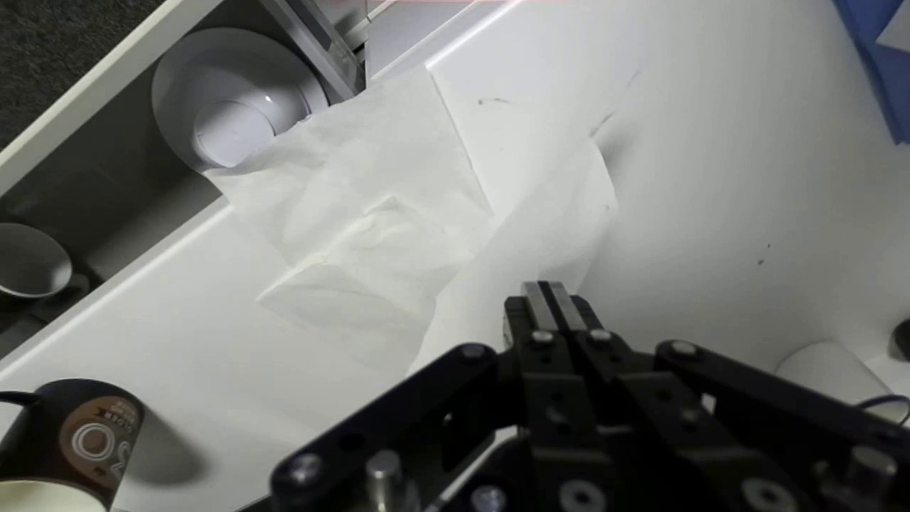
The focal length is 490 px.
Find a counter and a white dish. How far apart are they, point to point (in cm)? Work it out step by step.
Counter: pixel (178, 348), depth ≈ 39.8 cm
White dish: pixel (188, 79), depth ≈ 43.9 cm
Offset in the image plane ≈ 23.6 cm
Depth offset = 43.9 − 39.8 = 4.1 cm
Straight-line distance = √(offset in the image plane² + depth offset²) = √(23.6² + 4.1²) = 24.0 cm
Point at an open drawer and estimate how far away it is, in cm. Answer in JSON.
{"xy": [86, 95], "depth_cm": 33.2}
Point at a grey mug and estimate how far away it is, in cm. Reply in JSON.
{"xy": [32, 259], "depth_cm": 51.8}
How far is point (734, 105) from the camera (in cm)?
33.3
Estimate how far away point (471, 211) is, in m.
0.355
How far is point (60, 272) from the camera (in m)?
0.534
